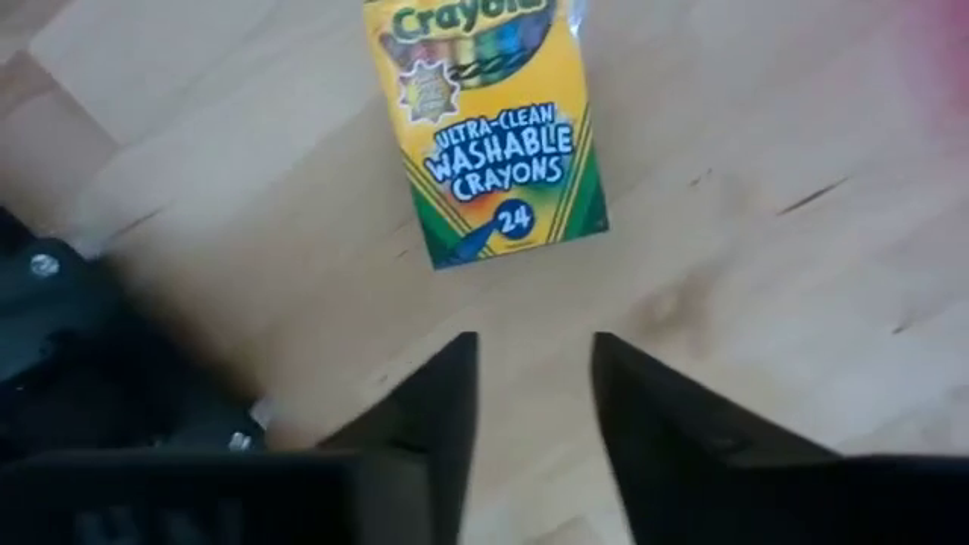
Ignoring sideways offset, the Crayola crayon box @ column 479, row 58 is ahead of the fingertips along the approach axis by 87 millimetres.
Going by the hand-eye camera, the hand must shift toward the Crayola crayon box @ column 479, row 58 up.
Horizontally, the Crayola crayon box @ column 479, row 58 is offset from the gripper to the left.
